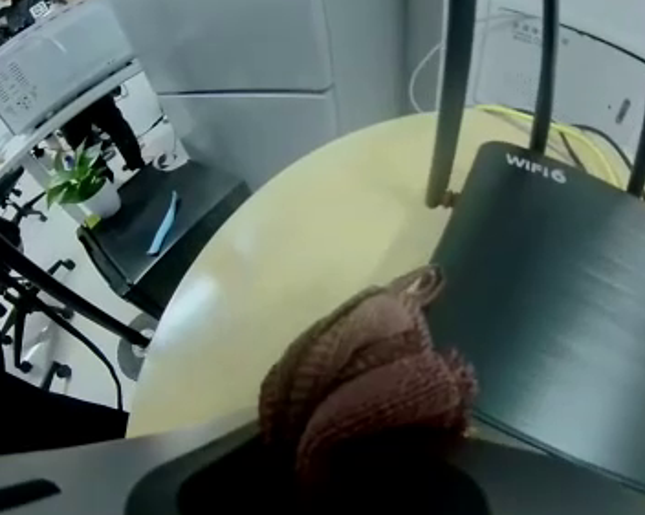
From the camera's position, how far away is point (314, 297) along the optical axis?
6.64 inches

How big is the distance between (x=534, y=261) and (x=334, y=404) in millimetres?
110

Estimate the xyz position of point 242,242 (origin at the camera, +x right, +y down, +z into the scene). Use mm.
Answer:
(-60, -11, 202)

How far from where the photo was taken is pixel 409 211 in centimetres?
20.2

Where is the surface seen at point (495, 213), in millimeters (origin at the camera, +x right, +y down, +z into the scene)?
(90, -23, 130)

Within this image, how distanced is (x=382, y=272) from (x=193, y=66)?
60.1 centimetres

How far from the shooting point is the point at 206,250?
0.663ft

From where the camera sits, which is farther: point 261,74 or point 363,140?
point 261,74

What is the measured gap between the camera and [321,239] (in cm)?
19.6

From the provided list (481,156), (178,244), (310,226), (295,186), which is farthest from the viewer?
(178,244)

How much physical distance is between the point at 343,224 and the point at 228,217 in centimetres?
50.9

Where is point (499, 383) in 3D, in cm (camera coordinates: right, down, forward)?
(6.5, 4.5, 8.5)

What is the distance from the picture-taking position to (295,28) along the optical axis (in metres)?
0.35

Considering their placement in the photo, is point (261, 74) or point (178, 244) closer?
point (261, 74)

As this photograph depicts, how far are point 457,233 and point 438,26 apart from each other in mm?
633

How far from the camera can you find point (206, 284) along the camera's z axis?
18.2cm

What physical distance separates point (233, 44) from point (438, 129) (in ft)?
1.52

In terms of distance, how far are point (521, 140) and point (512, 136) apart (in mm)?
10

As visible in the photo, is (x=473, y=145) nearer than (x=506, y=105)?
Yes

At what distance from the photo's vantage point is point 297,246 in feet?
0.64

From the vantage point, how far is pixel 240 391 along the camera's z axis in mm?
137

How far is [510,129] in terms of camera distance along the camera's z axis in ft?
0.84

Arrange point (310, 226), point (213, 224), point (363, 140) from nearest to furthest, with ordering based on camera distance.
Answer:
point (310, 226)
point (363, 140)
point (213, 224)
